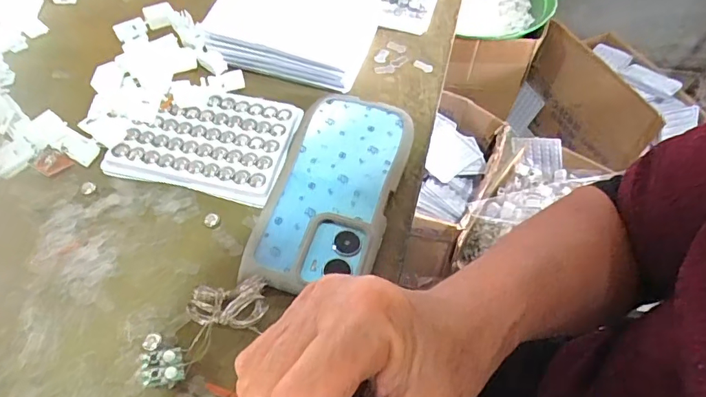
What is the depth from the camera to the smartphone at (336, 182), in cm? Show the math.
Edge pixels: (357, 97), (292, 294)
Actual size across the line of sight ≈ 15.0 cm
Size in the image = √((357 − 292)² + (294 − 97)²) = 207 px
Focal length ≈ 470 px
Distance = focal length × actual size / size in the image = 470 × 15.0 / 207 = 34.1 cm
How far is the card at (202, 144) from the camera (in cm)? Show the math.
Edge pixels: (126, 130), (283, 165)
Actual size across the line of sight ≈ 12.3 cm
Size in the image = √((283 − 126)² + (165 − 130)²) = 161 px
Distance = focal length × actual size / size in the image = 470 × 12.3 / 161 = 35.9 cm
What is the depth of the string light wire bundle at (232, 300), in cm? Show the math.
Edge pixels: (187, 306), (269, 306)
Actual size across the line of sight ≈ 5.0 cm
Size in the image = 269 − 187 = 82 px
Distance = focal length × actual size / size in the image = 470 × 5.0 / 82 = 28.7 cm
